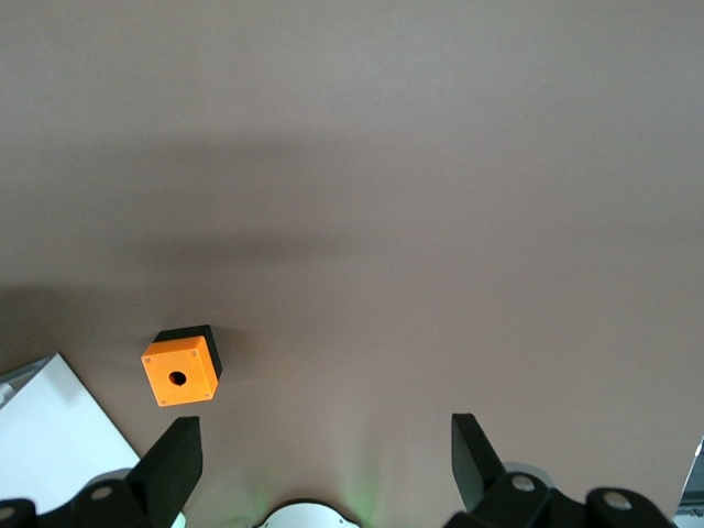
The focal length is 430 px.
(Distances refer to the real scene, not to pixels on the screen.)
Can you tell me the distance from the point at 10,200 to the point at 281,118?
340mm

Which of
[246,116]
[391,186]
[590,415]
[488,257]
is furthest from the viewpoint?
[590,415]

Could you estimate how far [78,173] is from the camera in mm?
499

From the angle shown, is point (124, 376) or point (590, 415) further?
point (590, 415)

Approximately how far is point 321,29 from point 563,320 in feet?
1.644

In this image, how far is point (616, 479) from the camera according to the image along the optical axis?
2.410ft

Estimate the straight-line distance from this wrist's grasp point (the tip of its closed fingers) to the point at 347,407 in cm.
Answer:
50.5

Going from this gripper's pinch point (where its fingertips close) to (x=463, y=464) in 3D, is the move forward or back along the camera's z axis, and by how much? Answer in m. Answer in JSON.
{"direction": "back", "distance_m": 0.029}

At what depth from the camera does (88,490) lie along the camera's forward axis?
0.338ft

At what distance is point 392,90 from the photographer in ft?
1.600

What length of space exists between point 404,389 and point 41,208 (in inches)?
21.13

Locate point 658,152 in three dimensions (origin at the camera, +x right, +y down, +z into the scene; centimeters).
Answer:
(38.3, -14.3, 53.2)

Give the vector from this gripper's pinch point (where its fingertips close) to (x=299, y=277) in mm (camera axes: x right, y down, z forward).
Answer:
(-62, -44, 400)

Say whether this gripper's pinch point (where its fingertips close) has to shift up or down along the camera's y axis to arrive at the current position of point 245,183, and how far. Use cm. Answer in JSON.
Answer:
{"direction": "up", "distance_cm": 16.0}

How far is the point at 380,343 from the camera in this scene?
0.607 m

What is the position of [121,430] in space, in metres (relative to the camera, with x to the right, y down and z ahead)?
(-0.349, 0.247, 0.633)

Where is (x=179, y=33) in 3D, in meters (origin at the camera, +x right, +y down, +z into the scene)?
(-0.188, -0.250, 0.454)

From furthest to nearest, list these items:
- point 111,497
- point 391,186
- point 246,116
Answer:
point 391,186, point 246,116, point 111,497

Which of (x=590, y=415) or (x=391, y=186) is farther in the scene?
(x=590, y=415)

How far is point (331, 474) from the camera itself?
690 millimetres

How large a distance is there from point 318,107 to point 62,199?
32.8 centimetres

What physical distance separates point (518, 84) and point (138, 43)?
42.8 cm

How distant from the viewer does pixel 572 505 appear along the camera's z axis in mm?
103

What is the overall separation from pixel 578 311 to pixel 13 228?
2.470ft

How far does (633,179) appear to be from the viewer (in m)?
0.543

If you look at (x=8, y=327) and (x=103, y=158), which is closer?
(x=103, y=158)

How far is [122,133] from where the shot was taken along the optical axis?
1.596ft
